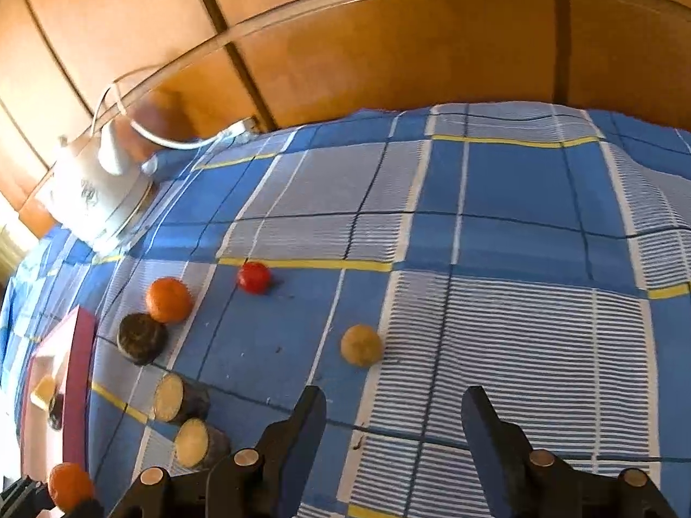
Operator: Which is physically smaller: the smaller orange located at x=169, y=300, or the small round yellow-brown fruit located at x=359, y=345?
[a] the small round yellow-brown fruit [b] the smaller orange
Robot: a
Operator: Compared to the small round yellow-brown fruit located at x=359, y=345, does the small red tomato-like fruit located at x=253, y=276 lie to the left or the right in this wrist-camera image?
[a] right [b] left
Robot: b
Operator: To reach the smaller orange located at x=169, y=300, which way would the small round yellow-brown fruit located at x=359, y=345 need to slide across the image, right or left?
[a] left [b] right
Robot: a
